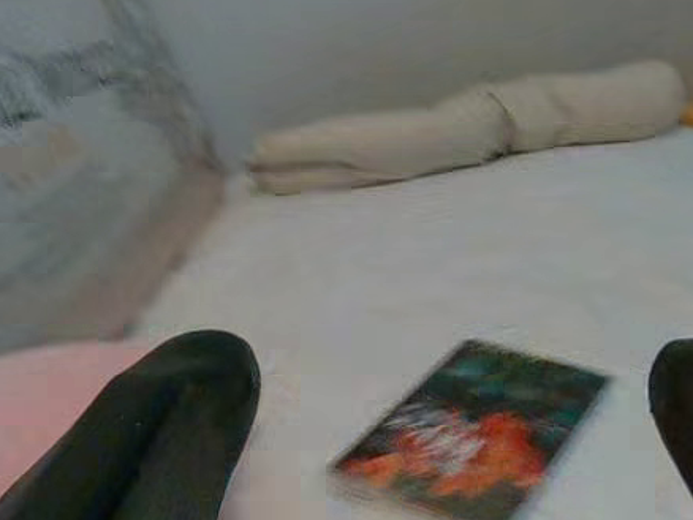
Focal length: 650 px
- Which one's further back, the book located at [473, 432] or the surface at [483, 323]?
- the surface at [483, 323]
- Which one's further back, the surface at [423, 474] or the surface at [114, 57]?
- the surface at [114, 57]
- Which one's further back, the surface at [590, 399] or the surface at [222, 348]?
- the surface at [590, 399]
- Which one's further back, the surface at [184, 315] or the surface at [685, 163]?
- the surface at [685, 163]
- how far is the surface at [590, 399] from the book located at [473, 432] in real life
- around 10.1 cm
